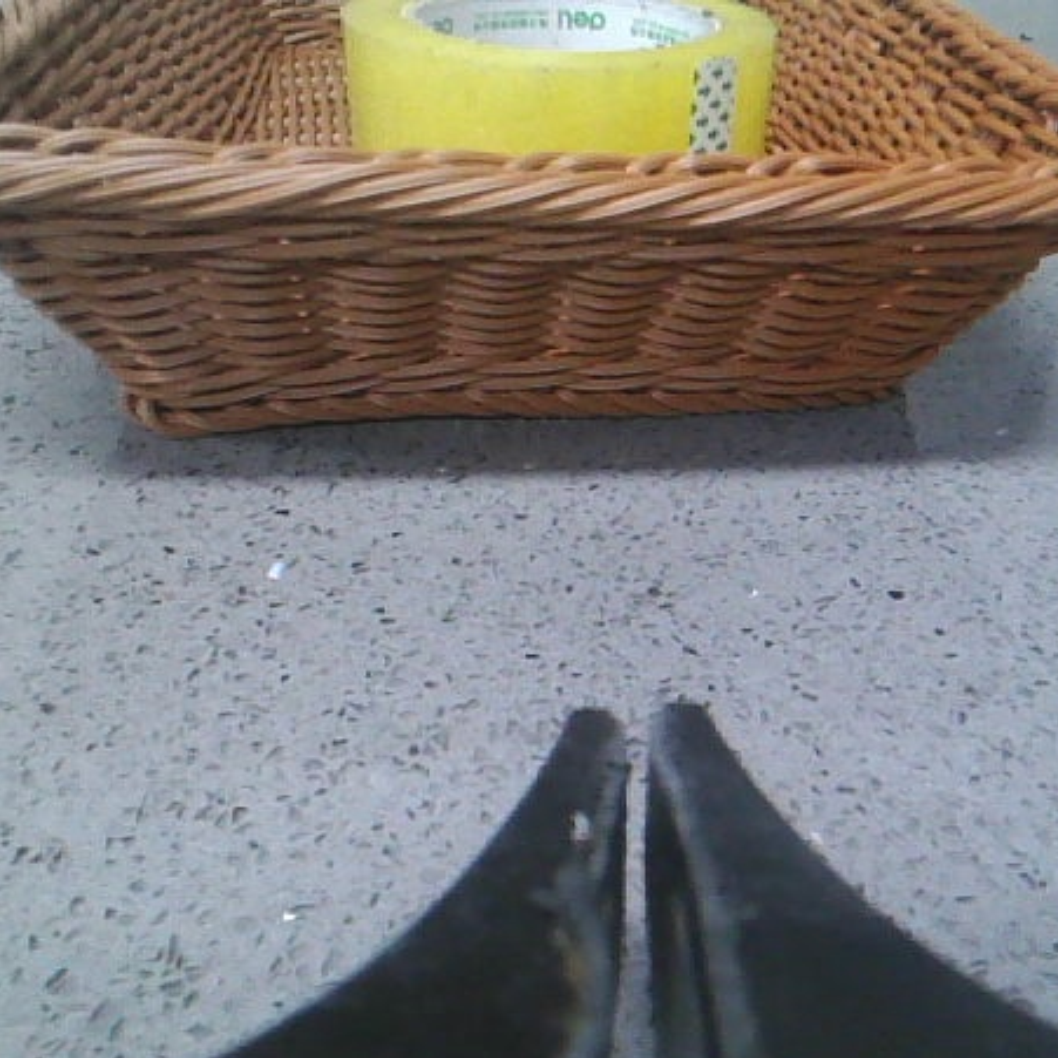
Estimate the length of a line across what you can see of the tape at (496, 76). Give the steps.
True span ~ 10.2 cm
Edges: (348, 77), (770, 77)
Apparent span = 770 - 348 = 422 px
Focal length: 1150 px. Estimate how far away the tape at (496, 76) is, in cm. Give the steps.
Depth = focal length * true span / apparent span = 1150 * 10.2 / 422 = 27.8 cm
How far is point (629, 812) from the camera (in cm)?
15.7
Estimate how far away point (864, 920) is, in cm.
7.3
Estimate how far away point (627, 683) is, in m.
0.191
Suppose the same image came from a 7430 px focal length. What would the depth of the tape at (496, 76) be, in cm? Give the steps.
Depth = focal length * true span / apparent span = 7430 * 10.2 / 422 = 179.6 cm
